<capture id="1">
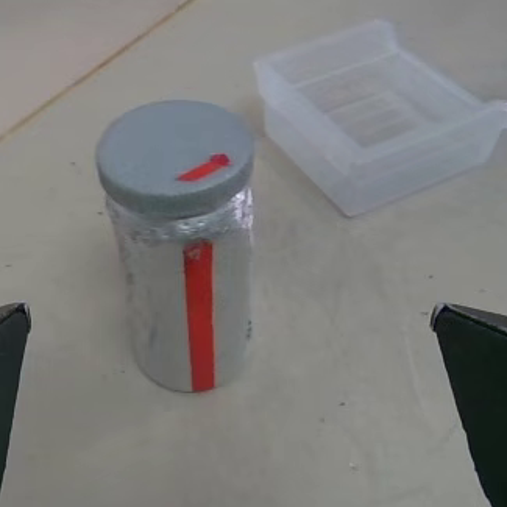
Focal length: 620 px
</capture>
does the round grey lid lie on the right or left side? left
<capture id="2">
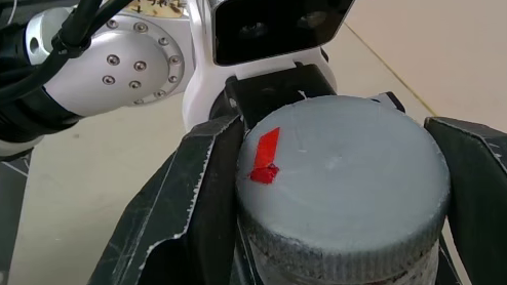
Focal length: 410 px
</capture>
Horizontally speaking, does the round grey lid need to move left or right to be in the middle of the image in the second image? left
